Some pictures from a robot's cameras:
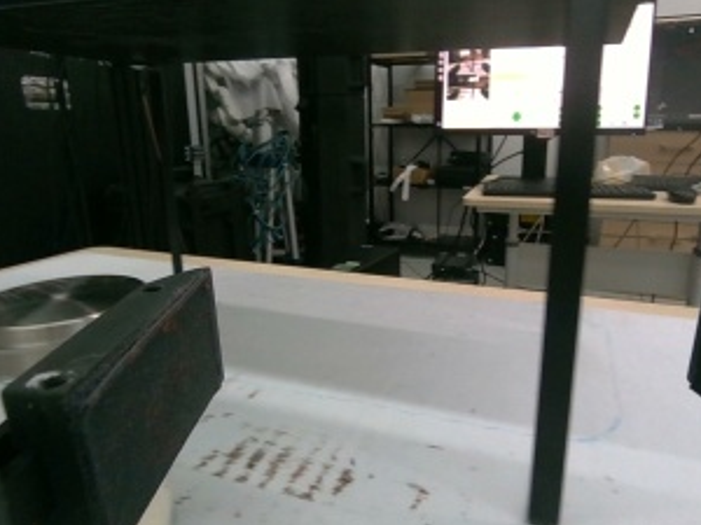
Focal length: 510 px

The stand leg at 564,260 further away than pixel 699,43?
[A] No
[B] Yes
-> A
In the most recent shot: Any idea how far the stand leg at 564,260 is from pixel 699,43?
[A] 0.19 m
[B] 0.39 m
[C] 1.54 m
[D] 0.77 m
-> C
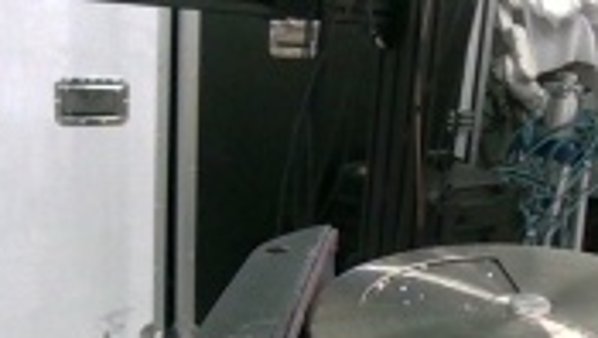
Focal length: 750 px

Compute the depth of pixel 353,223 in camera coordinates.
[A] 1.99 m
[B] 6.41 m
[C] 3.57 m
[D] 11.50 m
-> A
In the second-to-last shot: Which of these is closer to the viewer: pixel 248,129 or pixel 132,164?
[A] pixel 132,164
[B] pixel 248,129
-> A
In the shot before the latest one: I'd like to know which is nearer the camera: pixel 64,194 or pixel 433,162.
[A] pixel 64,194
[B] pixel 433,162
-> A
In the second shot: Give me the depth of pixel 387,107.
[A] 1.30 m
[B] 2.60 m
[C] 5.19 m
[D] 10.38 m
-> A
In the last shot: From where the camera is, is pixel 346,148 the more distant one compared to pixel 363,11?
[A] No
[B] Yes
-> B
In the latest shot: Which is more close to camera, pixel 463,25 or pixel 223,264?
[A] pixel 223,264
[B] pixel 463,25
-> A
